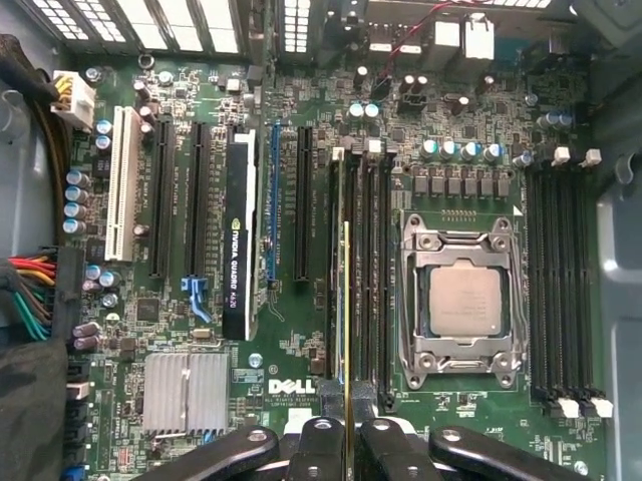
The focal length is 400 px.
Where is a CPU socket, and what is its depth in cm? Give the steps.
Location: (465, 301)
Endpoints: (461, 231), (461, 373)
Span in the image = 373 - 231 = 142 px
Real span: about 8.4 cm
Distance from the camera = focal length * real span / span in the image = 400 * 8.4 / 142 = 23.7 cm
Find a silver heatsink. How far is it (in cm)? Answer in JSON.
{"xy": [186, 390], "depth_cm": 21.5}
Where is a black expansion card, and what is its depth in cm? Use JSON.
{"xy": [239, 242], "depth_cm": 16.3}
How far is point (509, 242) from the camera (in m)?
0.239
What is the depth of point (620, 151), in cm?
23.7
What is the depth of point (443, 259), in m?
0.234
